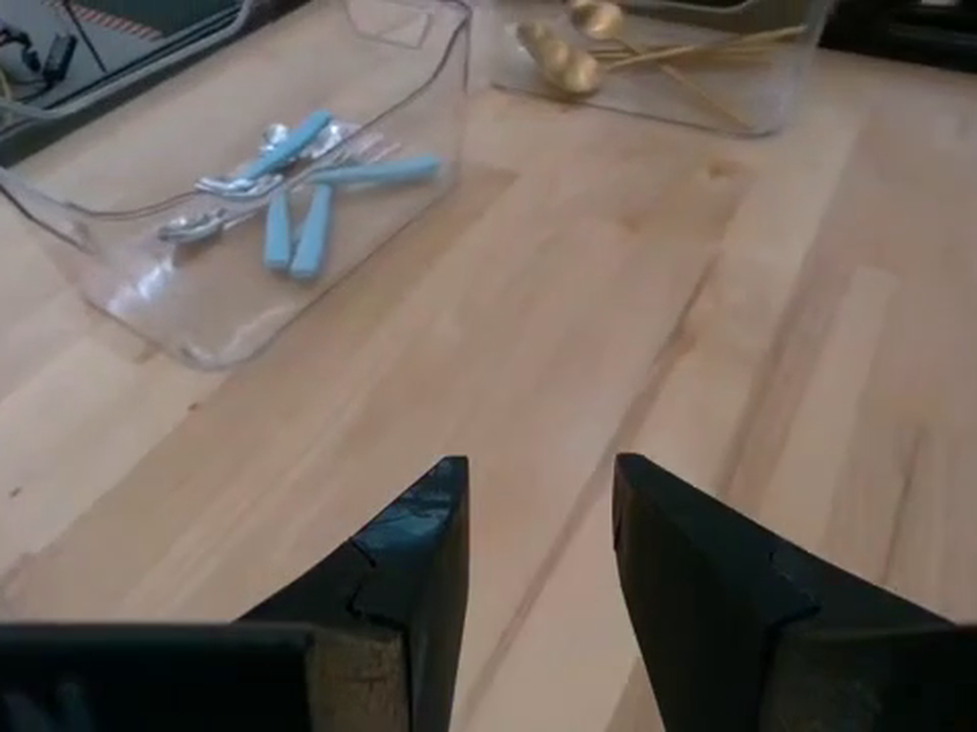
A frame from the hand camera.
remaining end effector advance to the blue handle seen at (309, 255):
29.8 centimetres
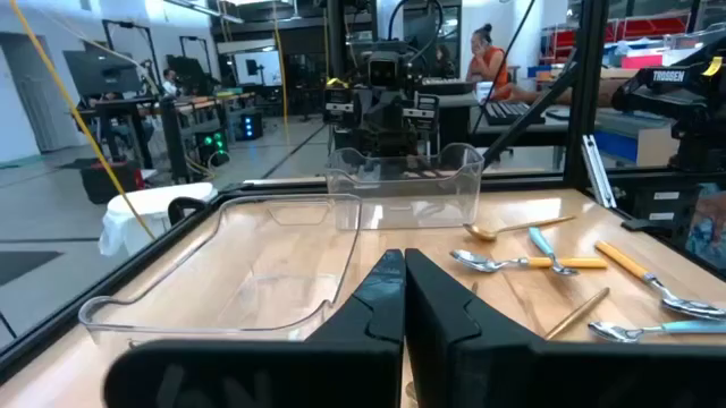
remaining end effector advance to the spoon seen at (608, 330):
17.4 centimetres
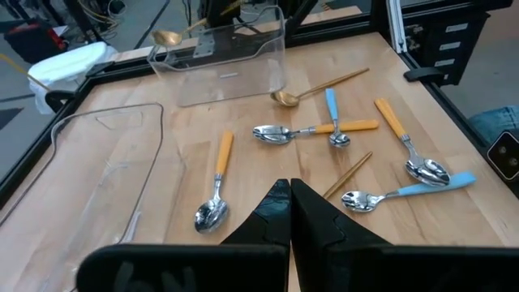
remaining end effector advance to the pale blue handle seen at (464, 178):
18.3 centimetres
